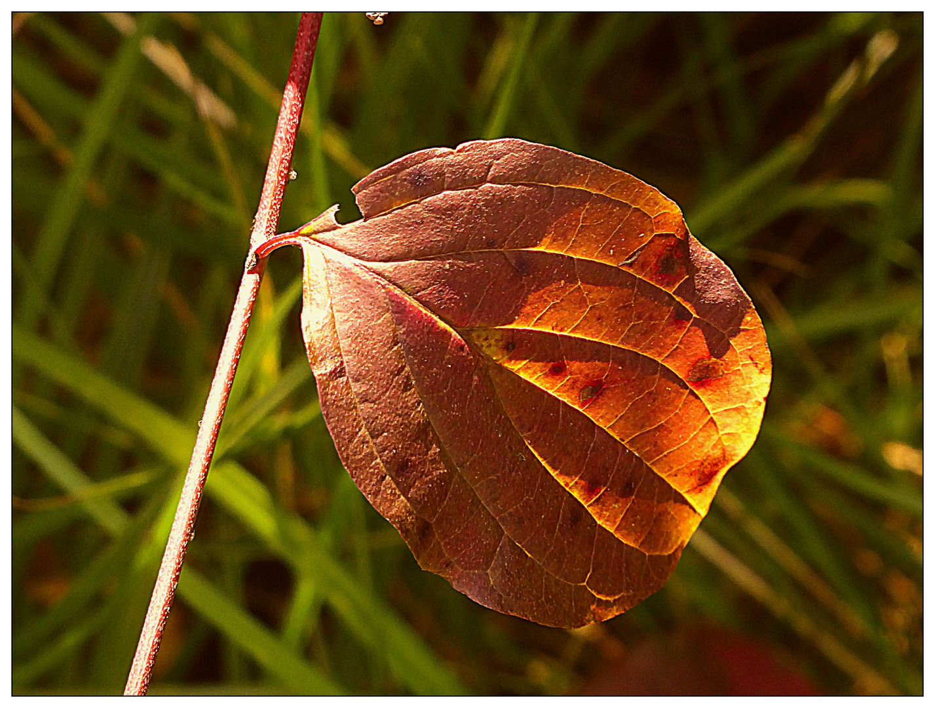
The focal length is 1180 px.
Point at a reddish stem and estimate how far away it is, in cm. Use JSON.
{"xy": [227, 358], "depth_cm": 10.4}
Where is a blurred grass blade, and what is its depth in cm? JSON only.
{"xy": [253, 515], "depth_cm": 17.7}
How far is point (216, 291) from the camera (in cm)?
22.4
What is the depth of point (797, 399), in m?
0.253
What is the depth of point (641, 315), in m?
0.110
